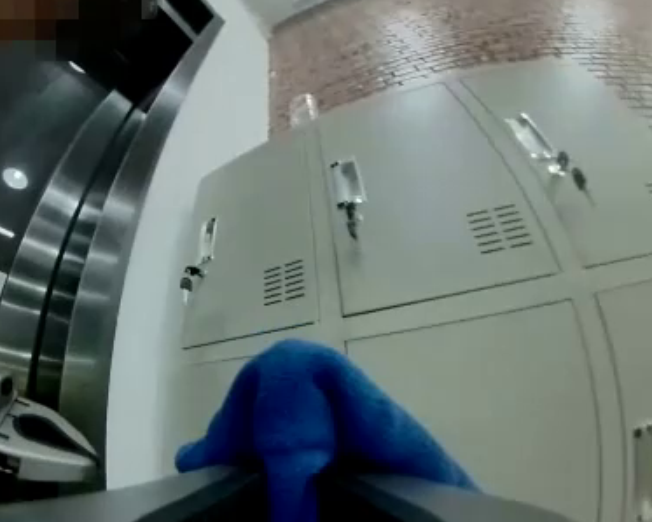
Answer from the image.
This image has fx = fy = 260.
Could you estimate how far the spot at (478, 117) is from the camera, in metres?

Approximately 0.392 meters.

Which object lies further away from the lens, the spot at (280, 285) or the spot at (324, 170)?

The spot at (324, 170), by depth.

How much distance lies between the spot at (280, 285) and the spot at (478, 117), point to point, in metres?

0.405 meters

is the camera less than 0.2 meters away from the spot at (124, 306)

No

